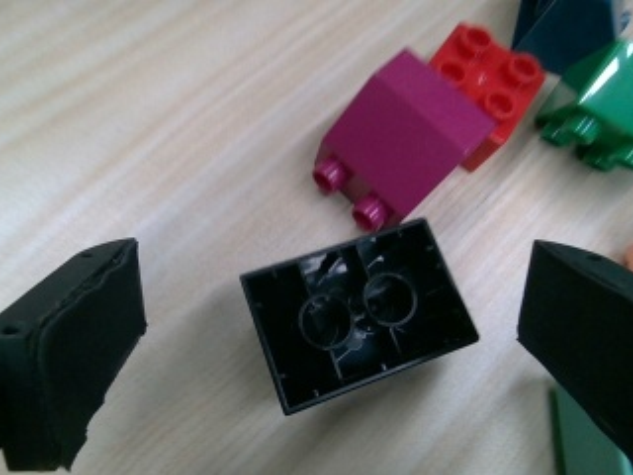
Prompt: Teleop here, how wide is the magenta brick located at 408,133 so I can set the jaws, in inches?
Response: 1.6 in

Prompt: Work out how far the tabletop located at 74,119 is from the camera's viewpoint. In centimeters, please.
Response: 13.3 cm

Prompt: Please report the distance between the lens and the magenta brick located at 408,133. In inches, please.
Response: 4.3 in

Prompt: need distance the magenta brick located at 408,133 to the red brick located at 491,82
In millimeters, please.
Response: 41 mm

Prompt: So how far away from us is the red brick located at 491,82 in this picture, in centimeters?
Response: 12.8 cm

